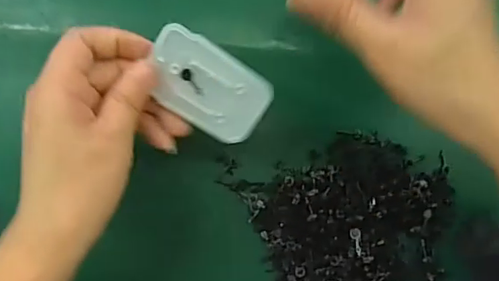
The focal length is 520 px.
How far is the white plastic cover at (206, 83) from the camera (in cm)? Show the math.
Endpoints: (153, 45), (263, 117)
True size ≈ 7.3 cm
Size in the image = √((263 − 153)² + (117 − 45)²) = 131 px
Depth = focal length × true size ÷ size in the image = 520 × 7.3 ÷ 131 = 29.0 cm
